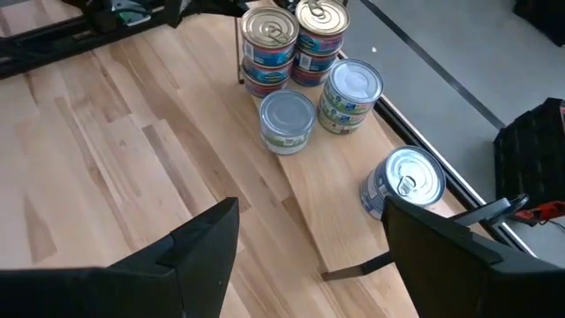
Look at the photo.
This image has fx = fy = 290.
**Question:** Should you shift left or right to be lined up with the silver-lidded tin at (269, 25)?
**Answer:** Left

**Question:** How far in front of the end effector tip, along its axis, is the silver-lidded tin at (269, 25)? Roughly is fine. Write numbers in words.
**Answer:** Three hundred seventy-four millimetres

